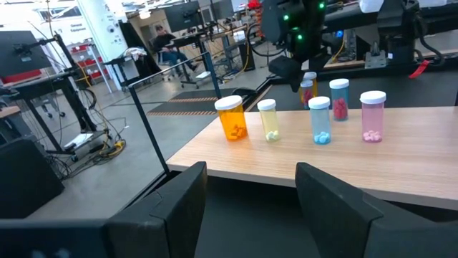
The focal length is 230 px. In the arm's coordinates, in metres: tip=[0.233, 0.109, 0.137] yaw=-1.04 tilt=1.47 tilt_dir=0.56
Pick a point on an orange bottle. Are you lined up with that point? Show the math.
Orange bottle: at (232, 118)
Going straight down, the gripper lands: below the image
Gap right in the image ~ -0.029 m
Gap up in the image ~ 0.263 m
Image right, in the arm's axes = (cos(yaw), sin(yaw)) = (cos(-1.04), sin(-1.04)) = (0.506, -0.862)
Image up, in the arm's axes = (-sin(yaw), cos(yaw)) = (0.862, 0.506)
Move = gap right * image right + gap up * image up = -0.029 * (0.506, -0.862) + 0.263 * (0.862, 0.506) = (0.212, 0.158) m
Goal = tip + move = (0.233, 0.109) + (0.212, 0.158) = (0.445, 0.267) m
Length of the move = sqrt(0.212**2 + 0.158**2) = 0.264 m
Lined up (within 0.02 m)? 0.264 >= 0.02, so no
